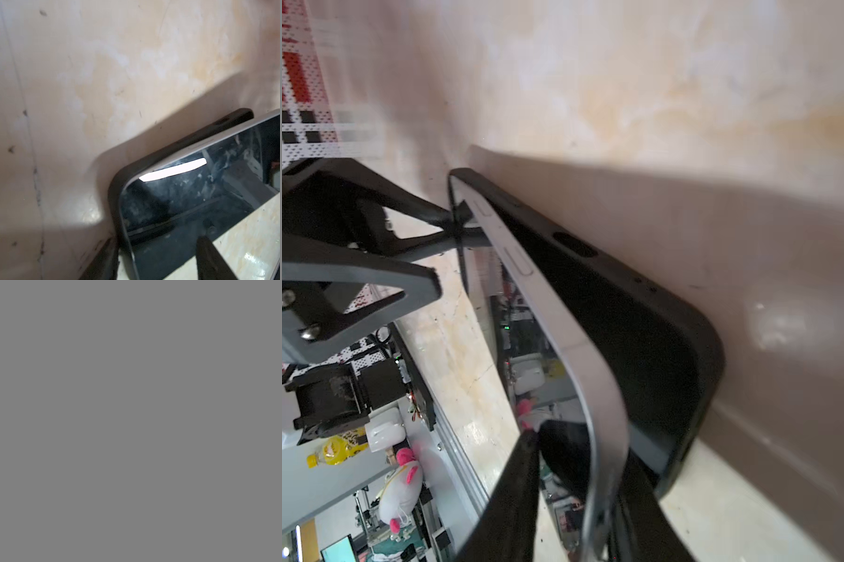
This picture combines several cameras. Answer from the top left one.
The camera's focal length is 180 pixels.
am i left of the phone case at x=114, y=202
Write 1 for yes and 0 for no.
0
